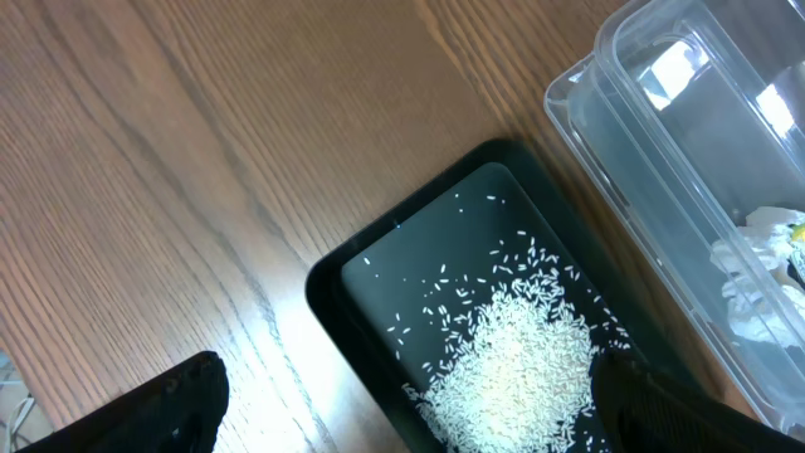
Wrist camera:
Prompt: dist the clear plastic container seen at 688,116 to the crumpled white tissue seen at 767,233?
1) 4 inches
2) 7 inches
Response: 1)

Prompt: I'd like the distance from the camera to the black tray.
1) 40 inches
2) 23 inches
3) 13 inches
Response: 3)

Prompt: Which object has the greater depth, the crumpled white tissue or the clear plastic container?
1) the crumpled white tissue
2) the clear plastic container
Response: 2)

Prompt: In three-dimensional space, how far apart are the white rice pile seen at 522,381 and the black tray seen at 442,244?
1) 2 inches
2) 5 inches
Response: 2)

